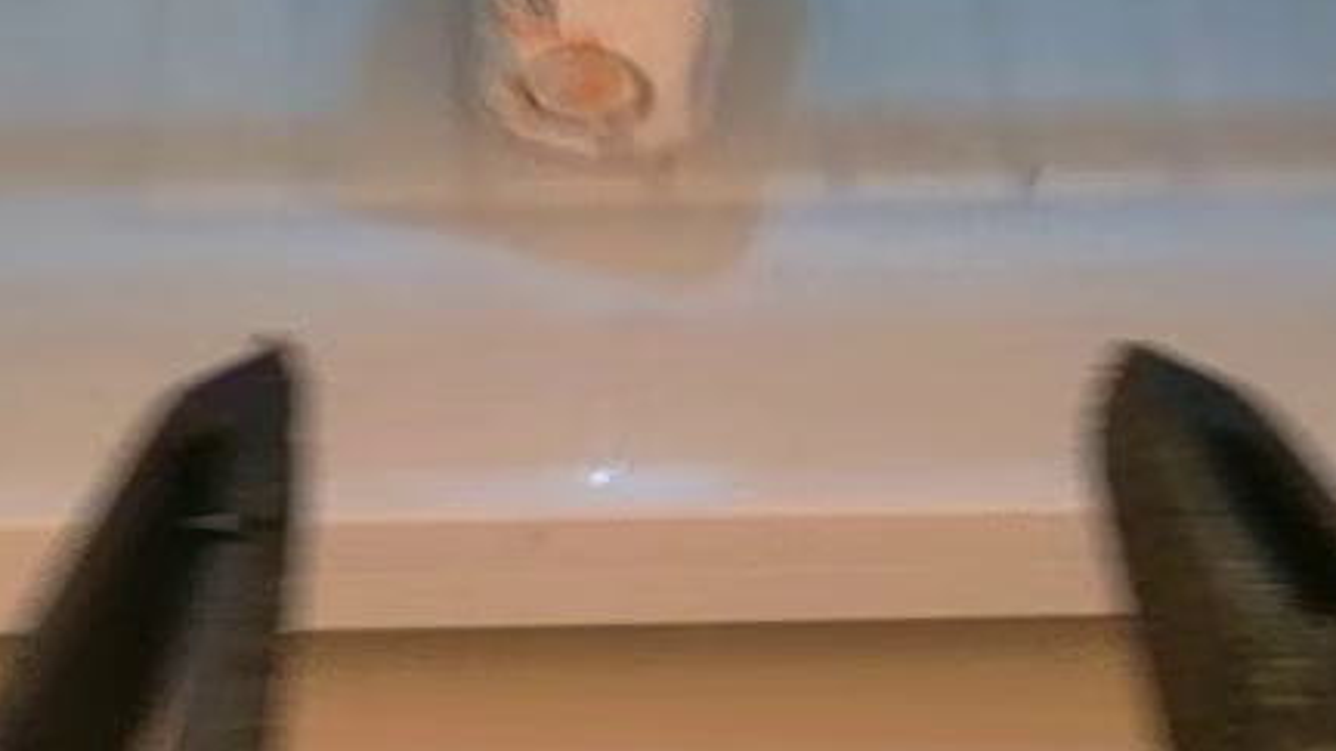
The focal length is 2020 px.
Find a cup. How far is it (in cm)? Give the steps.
Location: (598, 54)
Edges: (474, 25), (720, 51)
Size in the image = √((720 - 474)² + (51 - 25)²) = 247 px
True size ≈ 4.1 cm
Distance = focal length × true size / size in the image = 2020 × 4.1 / 247 = 33.5 cm
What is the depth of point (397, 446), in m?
0.32
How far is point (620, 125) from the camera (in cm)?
34.0
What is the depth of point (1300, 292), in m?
0.33
